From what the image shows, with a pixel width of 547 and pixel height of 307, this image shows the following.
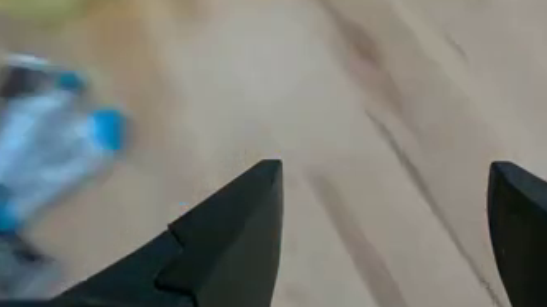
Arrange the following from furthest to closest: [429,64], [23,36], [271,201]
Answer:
[23,36] → [429,64] → [271,201]

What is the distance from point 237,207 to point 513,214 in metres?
0.048

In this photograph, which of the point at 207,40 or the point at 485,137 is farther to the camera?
the point at 207,40

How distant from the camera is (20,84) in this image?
0.371 meters

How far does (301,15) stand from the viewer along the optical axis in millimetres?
308

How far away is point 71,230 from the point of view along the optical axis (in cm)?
32.5

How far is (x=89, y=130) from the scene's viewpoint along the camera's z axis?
0.324 m

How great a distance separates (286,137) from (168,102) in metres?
0.084

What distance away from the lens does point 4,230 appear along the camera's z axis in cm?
33.5

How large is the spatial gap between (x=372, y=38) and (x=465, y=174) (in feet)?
0.301

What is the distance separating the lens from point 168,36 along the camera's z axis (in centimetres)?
34.6

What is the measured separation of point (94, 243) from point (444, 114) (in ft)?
0.665

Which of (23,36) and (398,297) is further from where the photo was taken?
(23,36)

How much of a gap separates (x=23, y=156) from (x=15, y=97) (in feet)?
0.157

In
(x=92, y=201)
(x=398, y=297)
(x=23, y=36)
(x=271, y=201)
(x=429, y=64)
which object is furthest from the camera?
(x=23, y=36)

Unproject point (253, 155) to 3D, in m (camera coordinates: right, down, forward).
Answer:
(-0.009, 0.000, 0.291)

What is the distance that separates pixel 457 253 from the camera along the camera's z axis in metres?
0.231

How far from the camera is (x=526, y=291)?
0.088 m

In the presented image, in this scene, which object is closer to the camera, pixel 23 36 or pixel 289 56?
pixel 289 56

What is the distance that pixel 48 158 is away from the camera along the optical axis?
0.330 meters

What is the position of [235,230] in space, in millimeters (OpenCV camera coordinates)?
(-5, 10, 76)

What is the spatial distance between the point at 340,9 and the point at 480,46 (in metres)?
0.084

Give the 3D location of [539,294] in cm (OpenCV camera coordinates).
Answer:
(4.3, 2.3, 8.3)
